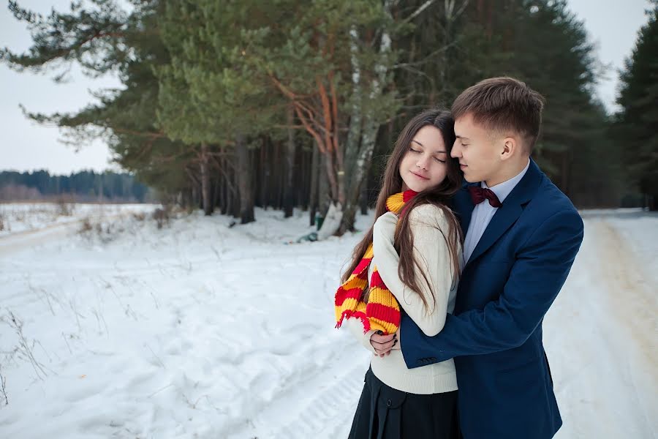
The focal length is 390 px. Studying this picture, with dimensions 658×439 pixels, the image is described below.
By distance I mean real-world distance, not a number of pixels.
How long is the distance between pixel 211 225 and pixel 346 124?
5.50 metres

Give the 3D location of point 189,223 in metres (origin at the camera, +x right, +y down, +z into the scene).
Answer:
(-4.80, 0.14, 13.48)

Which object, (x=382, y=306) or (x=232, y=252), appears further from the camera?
(x=232, y=252)

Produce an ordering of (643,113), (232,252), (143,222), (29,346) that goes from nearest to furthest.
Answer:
(29,346) → (232,252) → (143,222) → (643,113)

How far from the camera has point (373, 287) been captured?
1.51 m

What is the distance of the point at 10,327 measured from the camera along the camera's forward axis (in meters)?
4.77

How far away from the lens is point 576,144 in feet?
85.6

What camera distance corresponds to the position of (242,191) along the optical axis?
15500 millimetres

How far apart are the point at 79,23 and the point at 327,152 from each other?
7.50 meters

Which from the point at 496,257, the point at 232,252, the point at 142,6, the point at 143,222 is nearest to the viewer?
the point at 496,257

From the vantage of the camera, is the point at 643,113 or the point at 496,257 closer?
the point at 496,257

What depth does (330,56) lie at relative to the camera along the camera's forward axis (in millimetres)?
8570

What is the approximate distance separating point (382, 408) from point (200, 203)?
23.2 meters

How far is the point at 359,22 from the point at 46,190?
61750mm

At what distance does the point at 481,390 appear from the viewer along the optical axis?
1.44m

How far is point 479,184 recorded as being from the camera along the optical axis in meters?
1.59

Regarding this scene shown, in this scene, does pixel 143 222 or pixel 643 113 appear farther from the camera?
pixel 643 113

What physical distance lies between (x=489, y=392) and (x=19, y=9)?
42.6 ft

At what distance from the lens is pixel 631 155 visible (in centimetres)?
2041

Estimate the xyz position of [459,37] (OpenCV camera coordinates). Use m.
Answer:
(3.91, -5.45, 11.71)

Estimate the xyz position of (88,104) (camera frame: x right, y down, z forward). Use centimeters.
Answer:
(-729, -347, 1185)

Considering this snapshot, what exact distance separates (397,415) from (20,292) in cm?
706

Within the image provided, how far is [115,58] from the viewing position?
11.6 m
